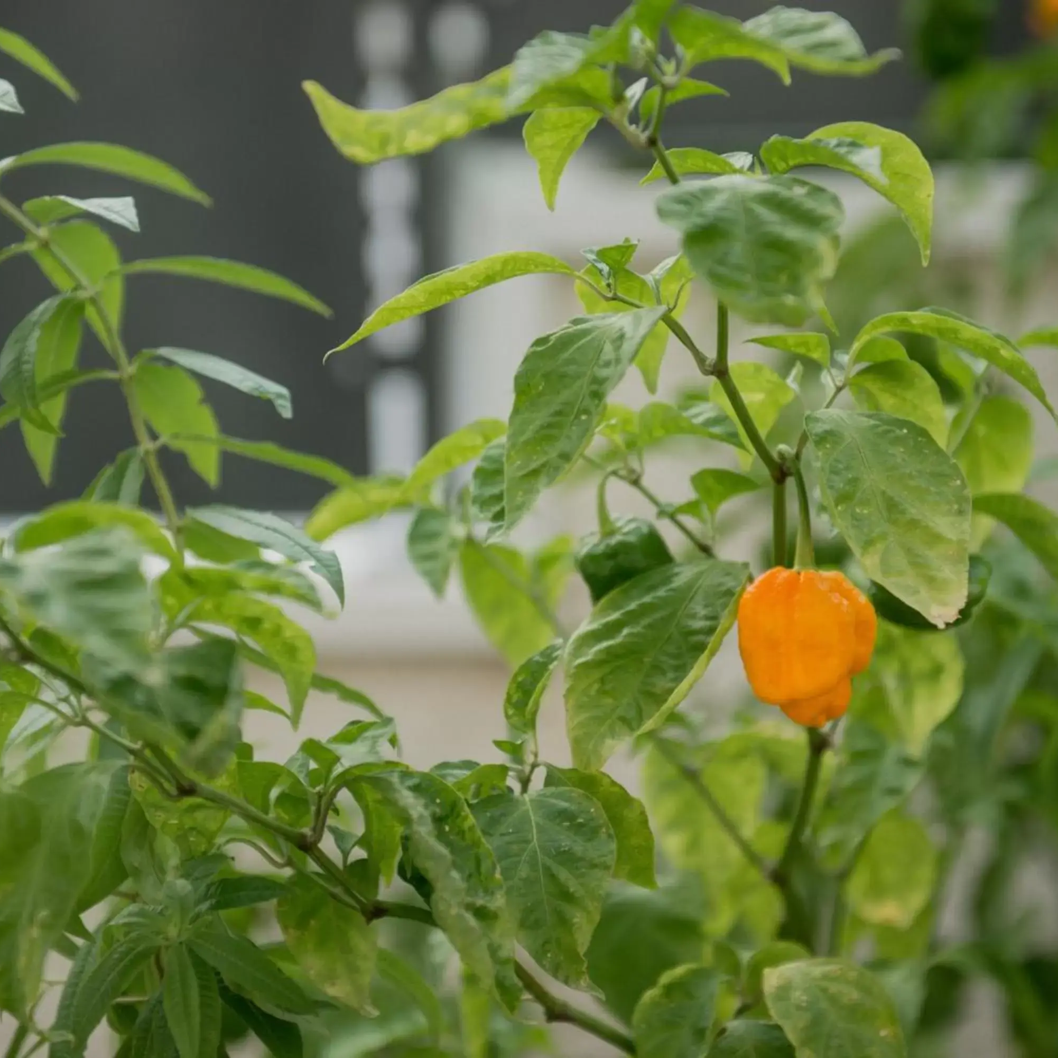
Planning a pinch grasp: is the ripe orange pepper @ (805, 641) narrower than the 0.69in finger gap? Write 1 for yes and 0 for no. 0
